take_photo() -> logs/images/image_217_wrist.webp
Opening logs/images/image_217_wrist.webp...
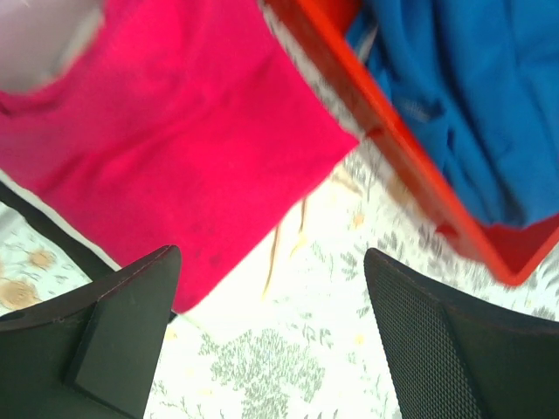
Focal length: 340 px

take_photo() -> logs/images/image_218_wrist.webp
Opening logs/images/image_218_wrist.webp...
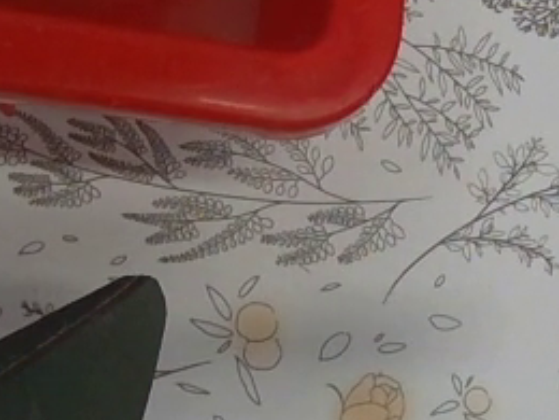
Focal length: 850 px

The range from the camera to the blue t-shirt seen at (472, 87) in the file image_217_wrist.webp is thirty-two centimetres.
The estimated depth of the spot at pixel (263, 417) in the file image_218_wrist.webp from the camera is twenty-two centimetres.
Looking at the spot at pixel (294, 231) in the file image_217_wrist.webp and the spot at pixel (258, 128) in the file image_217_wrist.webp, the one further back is the spot at pixel (294, 231) in the file image_217_wrist.webp.
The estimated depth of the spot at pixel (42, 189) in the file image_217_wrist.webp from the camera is twenty-four centimetres.
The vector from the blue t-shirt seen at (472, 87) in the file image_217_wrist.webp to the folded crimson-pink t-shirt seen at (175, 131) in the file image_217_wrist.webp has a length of twenty-eight centimetres.
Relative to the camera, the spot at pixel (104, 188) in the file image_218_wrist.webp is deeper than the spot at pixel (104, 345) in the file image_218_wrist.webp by nine centimetres.
